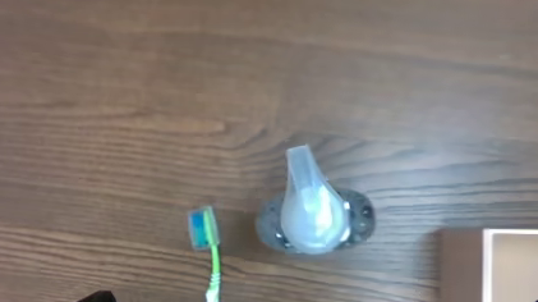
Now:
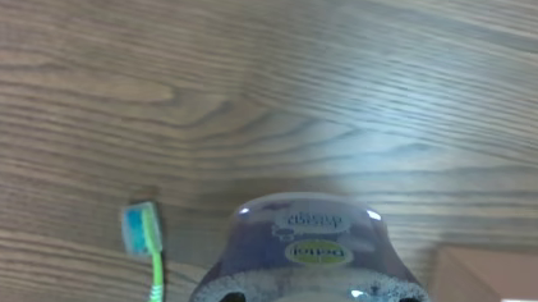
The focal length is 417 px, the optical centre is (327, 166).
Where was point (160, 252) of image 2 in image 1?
[217, 245]
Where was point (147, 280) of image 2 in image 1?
[206, 273]
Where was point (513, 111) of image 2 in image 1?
[484, 119]
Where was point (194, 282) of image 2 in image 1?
[243, 272]
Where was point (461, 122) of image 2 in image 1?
[445, 130]
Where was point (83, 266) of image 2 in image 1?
[156, 264]
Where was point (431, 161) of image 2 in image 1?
[425, 162]
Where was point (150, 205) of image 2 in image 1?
[209, 208]
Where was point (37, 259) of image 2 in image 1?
[121, 260]
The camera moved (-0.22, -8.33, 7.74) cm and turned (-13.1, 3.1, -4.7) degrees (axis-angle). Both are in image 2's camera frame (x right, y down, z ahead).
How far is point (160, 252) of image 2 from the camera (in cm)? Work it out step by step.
Same point in image 1: (217, 245)
Lens distortion: small
Without the rotation = (217, 245) rotated by (13.1, -3.1, 4.7) degrees = (192, 139)
Disparity in y = 139 − 252 = -113 px
Pixels from centre = 139 − 166 = -27 px
Depth = (focal length × move down − pixels from centre × move ahead) / disparity = (417 × (-8.33) − (-27) × 7.74) / (-113) = (-3473.61 − (-208.98)) / (-113) = -3264.63 / (-113) = 28.9 cm
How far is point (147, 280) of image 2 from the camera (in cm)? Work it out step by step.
Same point in image 1: (206, 273)
Lens distortion: small
Without the rotation = (206, 273) rotated by (13.1, -3.1, 4.7) degrees = (181, 166)
Disparity in y = 166 − 280 = -114 px
Pixels from centre = 166 − 166 = 0 px
Depth = (focal length × move down − pixels from centre × move ahead) / disparity = (417 × (-8.33) − 0 × 7.74) / (-114) = (-3473.61 − 0) / (-114) = -3473.61 / (-114) = 30.5 cm
